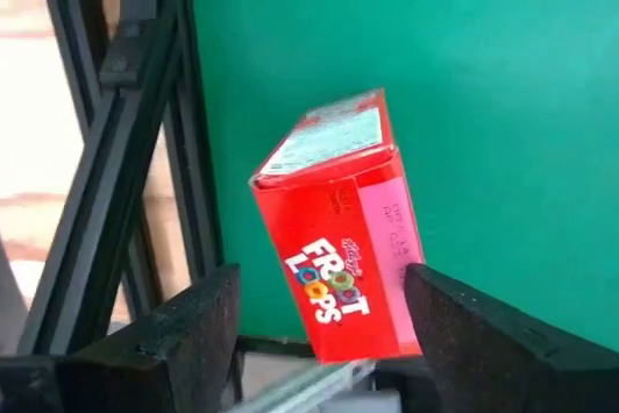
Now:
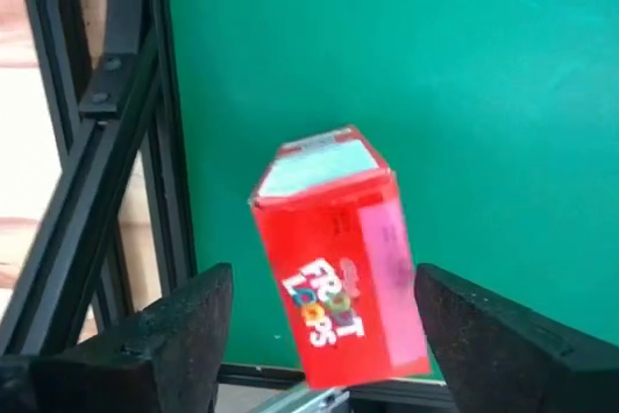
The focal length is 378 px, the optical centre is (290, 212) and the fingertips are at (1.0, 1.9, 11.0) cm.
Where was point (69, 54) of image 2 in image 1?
[84, 18]
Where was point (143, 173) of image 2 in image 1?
[166, 145]
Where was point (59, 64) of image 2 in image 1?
[76, 31]
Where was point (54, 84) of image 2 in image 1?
[71, 52]
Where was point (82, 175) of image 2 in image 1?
[104, 151]
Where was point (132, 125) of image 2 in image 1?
[152, 95]
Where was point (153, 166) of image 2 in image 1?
[175, 138]
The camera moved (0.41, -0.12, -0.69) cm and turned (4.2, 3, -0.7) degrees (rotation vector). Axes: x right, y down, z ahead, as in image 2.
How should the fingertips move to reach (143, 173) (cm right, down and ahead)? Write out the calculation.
Match in image 1: (166, 145)
Lens distortion: small
Corrected for the turn = (166, 145) rotated by (-4.2, -3, 0.7) degrees = (146, 171)
Disparity in x = 146 - 143 = 3 px, too small to triangulate
Depth by eye ~ 23.1 cm
Right of the camera = (x - centre x) * depth / focal length = (143 - 290) * 23.1 / 378 = -9.0 cm
Down from the camera = (y - centre y) * depth / focal length = (173 - 212) * 23.1 / 378 = -2.4 cm
Offset = (right, down, depth) - fingertips = (-9.0, -2.4, 23.1) - (1.0, 1.9, 11.0) = (-10.0, -4.3, 12.1) cm
If I closed now, would that point be between the fingertips? no
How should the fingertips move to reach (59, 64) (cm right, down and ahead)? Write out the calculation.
Match in image 1: (76, 31)
Lens distortion: small
Corrected for the turn = (76, 31) rotated by (-4.2, -3, 0.7) degrees = (59, 56)
Disparity in y = 56 - 64 = -8 px, too small to triangulate
Depth by eye ~ 20.9 cm
Right of the camera ~ -12.9 cm
Down from the camera ~ -8.3 cm
Offset = (right, down, depth) - fingertips = (-12.9, -8.3, 20.9) - (1.0, 1.9, 11.0) = (-13.9, -10.2, 9.9) cm
If I closed now, would that point be between the fingertips? no
